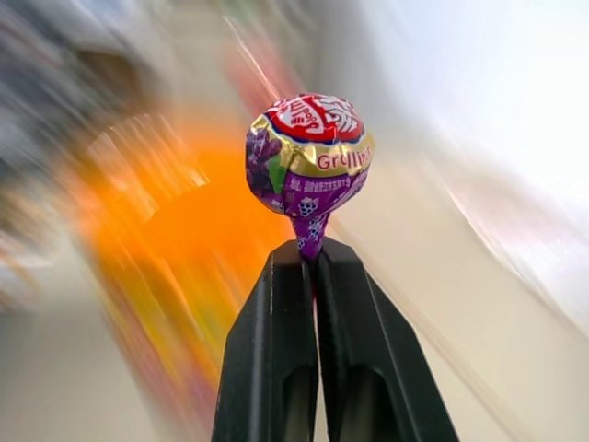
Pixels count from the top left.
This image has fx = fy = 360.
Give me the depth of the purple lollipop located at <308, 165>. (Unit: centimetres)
7.1

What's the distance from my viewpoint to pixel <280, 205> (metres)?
0.077

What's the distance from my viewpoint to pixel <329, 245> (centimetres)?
8.6

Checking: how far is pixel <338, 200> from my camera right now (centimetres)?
7.8

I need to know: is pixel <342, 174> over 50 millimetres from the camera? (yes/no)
Yes.

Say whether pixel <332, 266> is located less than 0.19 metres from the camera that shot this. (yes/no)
Yes.

